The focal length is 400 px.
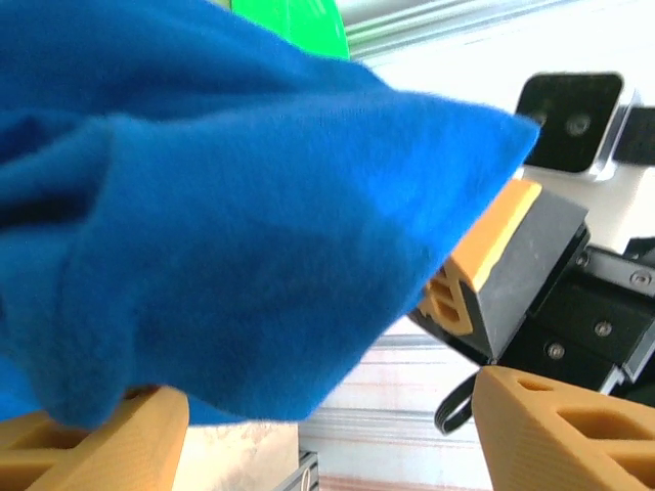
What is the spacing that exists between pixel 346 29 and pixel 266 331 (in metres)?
0.79

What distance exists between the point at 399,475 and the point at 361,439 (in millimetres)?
75

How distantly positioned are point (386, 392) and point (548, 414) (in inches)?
23.76

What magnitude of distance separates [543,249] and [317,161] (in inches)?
3.44

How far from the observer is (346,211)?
7.4 cm

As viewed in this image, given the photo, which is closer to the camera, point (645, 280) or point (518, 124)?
point (518, 124)

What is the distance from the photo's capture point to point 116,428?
0.220 ft

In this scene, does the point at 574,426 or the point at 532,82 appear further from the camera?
the point at 532,82

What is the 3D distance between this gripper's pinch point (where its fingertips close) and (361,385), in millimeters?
589

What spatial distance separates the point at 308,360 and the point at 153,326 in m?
0.03

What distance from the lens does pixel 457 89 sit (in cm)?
67.0

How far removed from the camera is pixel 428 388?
0.61 m

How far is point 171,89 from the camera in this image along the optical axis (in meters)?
0.10

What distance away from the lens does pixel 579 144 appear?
6.40 inches

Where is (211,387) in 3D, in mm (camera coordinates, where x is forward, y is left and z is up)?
(76, 21, -28)

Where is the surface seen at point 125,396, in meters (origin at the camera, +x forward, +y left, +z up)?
(0.079, 0.039, -0.031)

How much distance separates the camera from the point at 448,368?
606mm

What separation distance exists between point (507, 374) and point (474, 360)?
7.2 cm

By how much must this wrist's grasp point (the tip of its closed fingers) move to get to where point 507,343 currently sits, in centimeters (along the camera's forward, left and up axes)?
(4.6, -6.4, -0.1)

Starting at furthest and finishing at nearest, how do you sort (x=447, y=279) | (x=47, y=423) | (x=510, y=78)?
(x=510, y=78) → (x=447, y=279) → (x=47, y=423)

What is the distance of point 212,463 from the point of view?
40.9cm

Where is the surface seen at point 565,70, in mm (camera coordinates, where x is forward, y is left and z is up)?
(615, -378, 270)

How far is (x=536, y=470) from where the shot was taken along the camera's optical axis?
0.224 feet

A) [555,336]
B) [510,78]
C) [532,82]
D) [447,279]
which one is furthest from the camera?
[510,78]

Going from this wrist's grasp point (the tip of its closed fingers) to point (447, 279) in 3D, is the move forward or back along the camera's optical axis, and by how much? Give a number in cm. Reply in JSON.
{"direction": "forward", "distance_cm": 2.4}

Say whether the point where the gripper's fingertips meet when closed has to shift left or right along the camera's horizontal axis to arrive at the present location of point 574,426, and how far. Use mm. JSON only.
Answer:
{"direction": "right", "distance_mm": 45}
